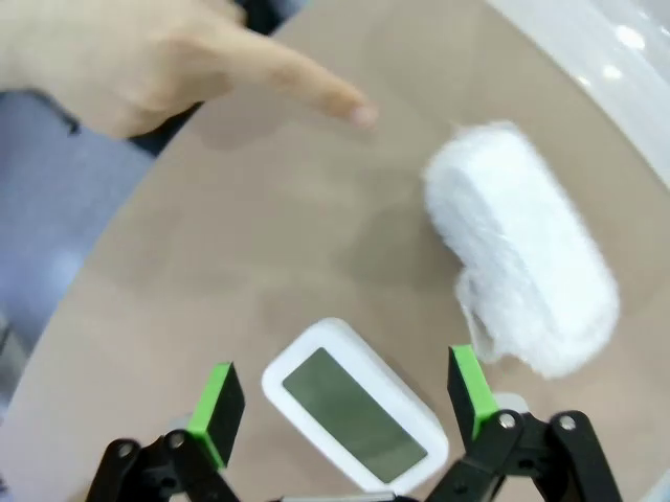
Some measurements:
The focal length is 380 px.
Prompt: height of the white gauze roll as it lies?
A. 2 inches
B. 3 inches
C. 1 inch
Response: B

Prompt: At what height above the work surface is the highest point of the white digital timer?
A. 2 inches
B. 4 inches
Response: A

